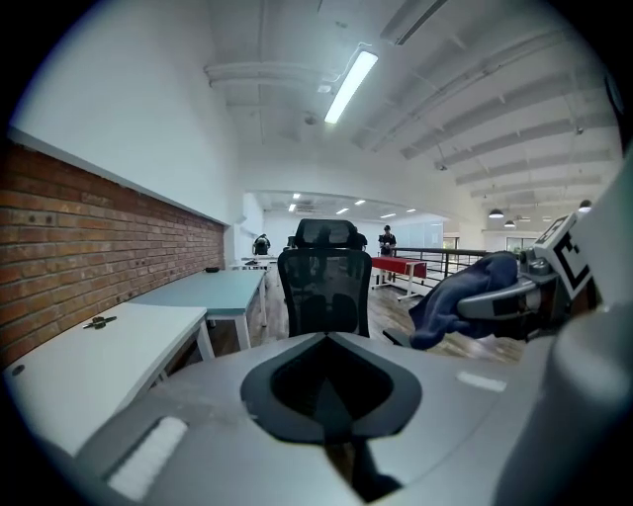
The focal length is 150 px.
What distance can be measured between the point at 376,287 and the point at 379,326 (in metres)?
1.723

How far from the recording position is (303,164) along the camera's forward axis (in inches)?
106.02

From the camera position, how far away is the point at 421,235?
4.449 metres

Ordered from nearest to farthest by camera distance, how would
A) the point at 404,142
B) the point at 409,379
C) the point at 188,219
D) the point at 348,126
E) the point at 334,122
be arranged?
the point at 409,379 → the point at 188,219 → the point at 334,122 → the point at 348,126 → the point at 404,142

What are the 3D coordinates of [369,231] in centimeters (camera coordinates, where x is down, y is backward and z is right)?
(-99.6, -513.2, 164.3)

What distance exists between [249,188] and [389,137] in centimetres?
304.2

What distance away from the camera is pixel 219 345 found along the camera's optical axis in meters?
1.314

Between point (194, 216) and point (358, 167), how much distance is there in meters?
3.235

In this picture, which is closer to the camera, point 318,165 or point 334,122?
point 334,122

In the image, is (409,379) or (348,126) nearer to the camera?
(409,379)

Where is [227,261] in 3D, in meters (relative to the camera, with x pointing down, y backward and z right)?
(0.030, -2.452, -1.727)

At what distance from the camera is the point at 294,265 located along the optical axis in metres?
0.789

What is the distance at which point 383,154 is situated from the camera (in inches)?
124.20

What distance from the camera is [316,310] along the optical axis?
2.513ft

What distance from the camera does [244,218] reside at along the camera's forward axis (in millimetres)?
2612

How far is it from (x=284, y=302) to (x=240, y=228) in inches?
70.58

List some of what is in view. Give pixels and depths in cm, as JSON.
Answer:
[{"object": "chair", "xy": [323, 290], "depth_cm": 79.2}]

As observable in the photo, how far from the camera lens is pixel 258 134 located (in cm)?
219.9
